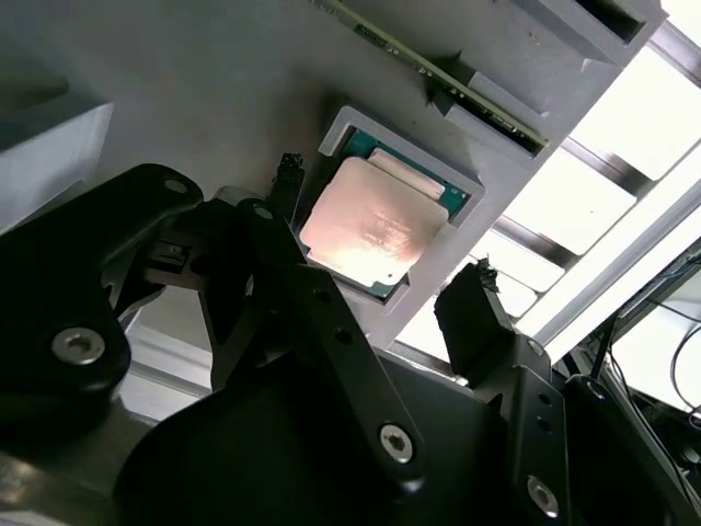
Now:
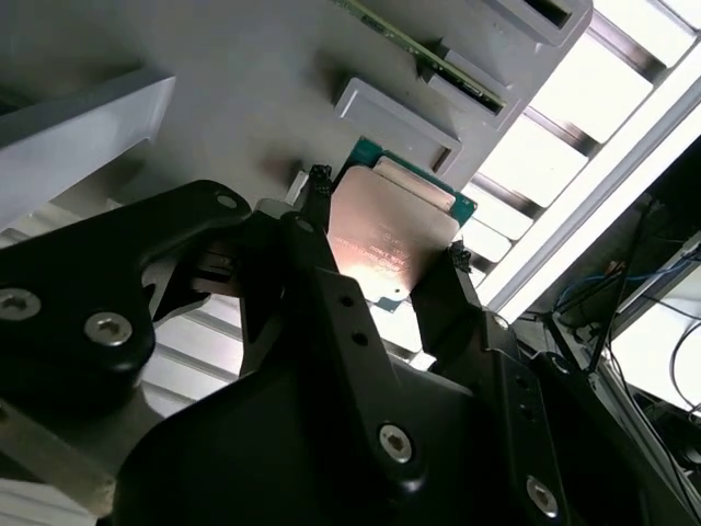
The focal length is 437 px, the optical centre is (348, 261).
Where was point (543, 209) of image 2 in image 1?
[578, 257]
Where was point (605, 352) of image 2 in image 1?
[606, 356]
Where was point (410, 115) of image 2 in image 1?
[419, 153]
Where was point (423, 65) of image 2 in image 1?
[436, 89]
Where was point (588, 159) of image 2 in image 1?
[637, 199]
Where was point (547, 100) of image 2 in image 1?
[590, 129]
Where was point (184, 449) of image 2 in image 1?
on the gripper
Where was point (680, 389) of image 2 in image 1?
[681, 391]
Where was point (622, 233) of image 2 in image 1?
hidden
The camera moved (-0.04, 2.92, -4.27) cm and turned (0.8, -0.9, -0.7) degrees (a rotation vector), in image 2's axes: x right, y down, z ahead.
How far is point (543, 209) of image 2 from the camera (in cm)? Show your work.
Match in image 1: (578, 257)
Lens distortion: small
Without the rotation = (578, 257) rotated by (-0.8, 0.9, 0.7) degrees = (587, 266)
Disparity in y = 266 - 209 = 57 px
Pixels from centre = 266 - 261 = 5 px
Depth = (focal length * move down - pixels from centre * move ahead) / disparity = (437 * 2.92 - 5 * (-4.27)) / 57 = (1276.04 - (-21.35)) / 57 = 1297.39 / 57 = 22.8 cm
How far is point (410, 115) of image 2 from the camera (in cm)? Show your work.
Match in image 1: (419, 153)
Lens distortion: small
Without the rotation = (419, 153) rotated by (-0.8, 0.9, 0.7) degrees = (427, 160)
Disparity in y = 160 - 115 = 45 px
Pixels from centre = 160 - 261 = -101 px
Depth = (focal length * move down - pixels from centre * move ahead) / disparity = (437 * 2.92 - (-101) * (-4.27)) / 45 = (1276.04 - 431.27) / 45 = 844.77 / 45 = 18.8 cm
